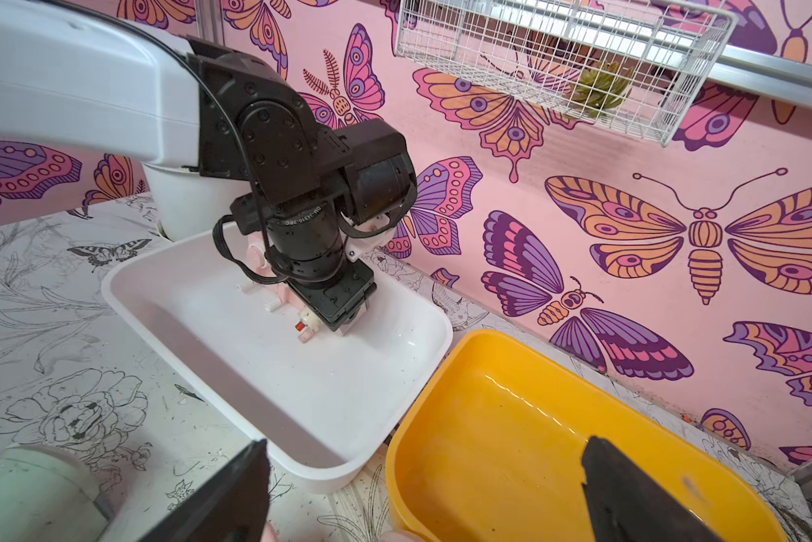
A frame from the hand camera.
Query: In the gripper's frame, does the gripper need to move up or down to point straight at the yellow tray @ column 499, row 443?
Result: In gripper coordinates, pointing straight at the yellow tray @ column 499, row 443 requires the gripper to move down.
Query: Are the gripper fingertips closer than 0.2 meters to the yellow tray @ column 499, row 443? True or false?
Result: false
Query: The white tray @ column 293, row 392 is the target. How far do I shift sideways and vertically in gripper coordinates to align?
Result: To center the white tray @ column 293, row 392 on the tool axis, the gripper moves 15.9 centimeters left and 19.7 centimeters down.
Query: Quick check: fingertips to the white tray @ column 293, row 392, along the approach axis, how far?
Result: To be level with the white tray @ column 293, row 392, the gripper must still advance 22.1 centimeters.
